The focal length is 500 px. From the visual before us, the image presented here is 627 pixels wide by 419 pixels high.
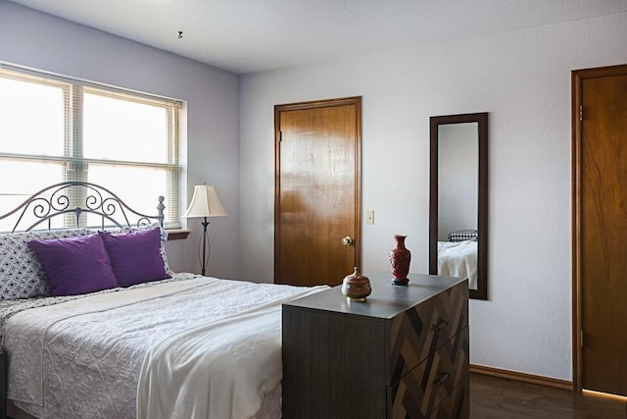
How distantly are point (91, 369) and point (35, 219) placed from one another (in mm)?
1543

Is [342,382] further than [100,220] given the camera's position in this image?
No

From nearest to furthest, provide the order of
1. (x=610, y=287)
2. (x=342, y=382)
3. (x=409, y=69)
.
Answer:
(x=342, y=382)
(x=610, y=287)
(x=409, y=69)

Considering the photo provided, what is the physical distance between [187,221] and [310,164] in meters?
1.17

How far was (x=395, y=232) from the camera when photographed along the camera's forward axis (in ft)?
13.0

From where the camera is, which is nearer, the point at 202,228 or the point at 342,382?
the point at 342,382

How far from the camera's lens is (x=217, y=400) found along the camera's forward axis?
5.66 feet

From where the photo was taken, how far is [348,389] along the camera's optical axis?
1.76 m

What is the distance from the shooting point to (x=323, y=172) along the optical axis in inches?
169

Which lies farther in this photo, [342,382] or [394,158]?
[394,158]

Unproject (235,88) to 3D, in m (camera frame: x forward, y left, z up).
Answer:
(4.70, 0.74, 1.14)

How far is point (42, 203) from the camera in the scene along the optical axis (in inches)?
127

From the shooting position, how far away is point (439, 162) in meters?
3.75

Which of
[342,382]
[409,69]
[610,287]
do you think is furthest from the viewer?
[409,69]

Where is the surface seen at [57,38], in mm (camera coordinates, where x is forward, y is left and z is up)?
(3223, 1666, 1108)

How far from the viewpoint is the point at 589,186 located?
10.6 feet

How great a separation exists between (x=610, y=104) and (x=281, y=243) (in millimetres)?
2764

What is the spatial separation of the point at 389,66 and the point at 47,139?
2.55 meters

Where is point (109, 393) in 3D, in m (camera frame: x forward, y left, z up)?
(2.03, 0.84, -0.75)

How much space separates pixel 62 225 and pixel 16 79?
96cm

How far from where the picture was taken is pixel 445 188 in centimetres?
372

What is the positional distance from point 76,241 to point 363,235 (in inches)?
85.0

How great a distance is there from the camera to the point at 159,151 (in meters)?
4.05
